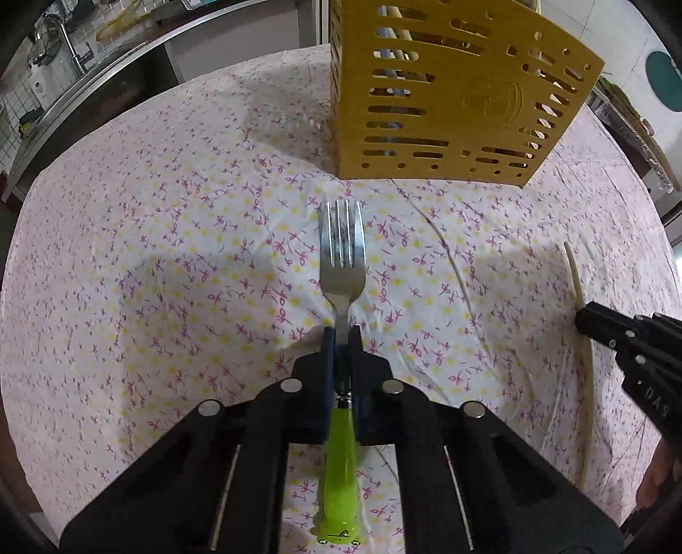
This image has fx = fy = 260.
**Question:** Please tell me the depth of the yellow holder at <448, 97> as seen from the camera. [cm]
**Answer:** 10 centimetres.

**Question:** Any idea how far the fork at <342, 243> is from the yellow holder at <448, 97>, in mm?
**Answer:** 95 millimetres.

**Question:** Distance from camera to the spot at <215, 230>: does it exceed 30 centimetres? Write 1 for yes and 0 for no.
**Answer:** 0

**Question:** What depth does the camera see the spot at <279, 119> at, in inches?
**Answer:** 7 inches.

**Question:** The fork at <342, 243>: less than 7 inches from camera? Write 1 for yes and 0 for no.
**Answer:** 1

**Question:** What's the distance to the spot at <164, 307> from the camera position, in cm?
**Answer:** 12 centimetres.

